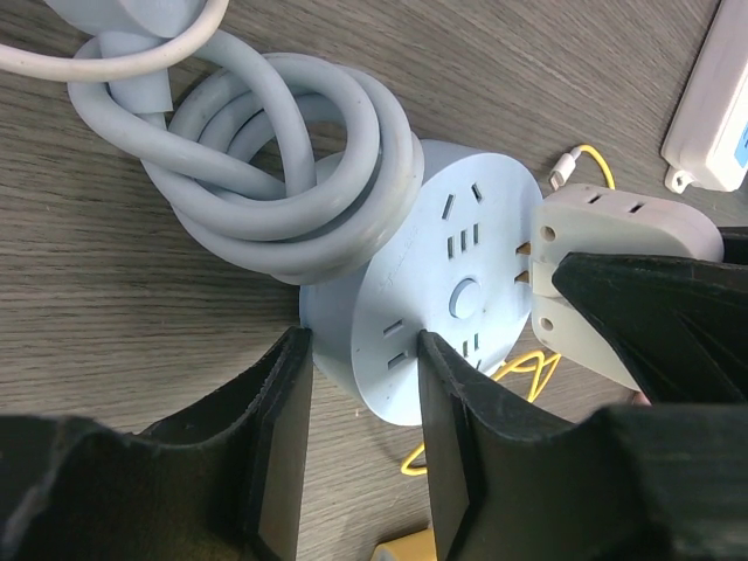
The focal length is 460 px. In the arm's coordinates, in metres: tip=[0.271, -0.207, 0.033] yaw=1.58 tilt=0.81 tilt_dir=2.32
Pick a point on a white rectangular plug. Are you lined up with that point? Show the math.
White rectangular plug: at (584, 229)
Going straight down, the gripper lands at: (364, 339)
Gap right in the image ≈ 0.056 m
Gap up in the image ≈ 0.035 m
Image right, in the arm's axes = (cos(yaw), sin(yaw)) = (cos(1.58), sin(1.58)) = (-0.009, 1.000)
Image up, in the arm's axes = (-sin(yaw), cos(yaw)) = (-1.000, -0.009)
Move = gap right × image right + gap up × image up = 0.056 × (-0.009, 1.000) + 0.035 × (-1.000, -0.009) = (-0.036, 0.056) m
Goal = tip + move = (0.271, -0.207) + (-0.036, 0.056) = (0.235, -0.151) m
Length of the move = √((-0.036)² + 0.056²) = 0.067 m
Lined up (within 0.02 m)? 0.067 ≥ 0.02, so no
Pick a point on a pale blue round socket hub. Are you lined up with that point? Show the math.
Pale blue round socket hub: at (450, 292)
Going straight down, the gripper lands at: (364, 339)
Gap right in the image ≈ 0.025 m
Gap up in the image ≈ 0.015 m
Image right, in the arm's axes = (cos(yaw), sin(yaw)) = (cos(1.58), sin(1.58)) = (-0.009, 1.000)
Image up, in the arm's axes = (-sin(yaw), cos(yaw)) = (-1.000, -0.009)
Move = gap right × image right + gap up × image up = 0.025 × (-0.009, 1.000) + 0.015 × (-1.000, -0.009) = (-0.015, 0.025) m
Goal = tip + move = (0.271, -0.207) + (-0.015, 0.025) = (0.256, -0.182) m
Length of the move = √((-0.015)² + 0.025²) = 0.029 m
Lined up (within 0.02 m)? 0.029 ≥ 0.02, so no
